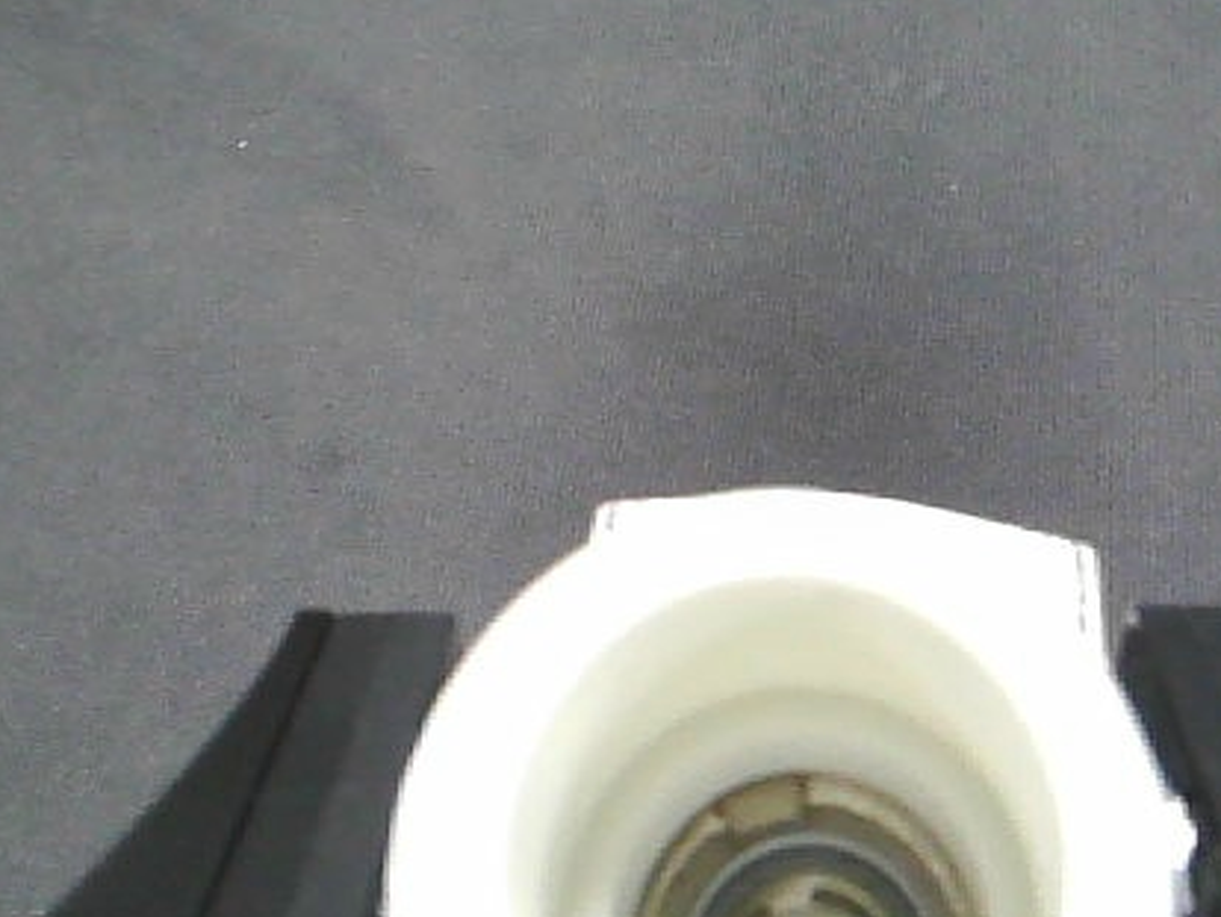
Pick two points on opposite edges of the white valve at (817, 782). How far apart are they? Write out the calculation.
Physical span: about 4.6 cm
Edge pixels: (405, 782), (1160, 782)
Apparent span = 1160 - 405 = 755 px
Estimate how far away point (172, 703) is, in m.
0.445
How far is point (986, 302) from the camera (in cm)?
52.4
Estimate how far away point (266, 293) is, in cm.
51.5
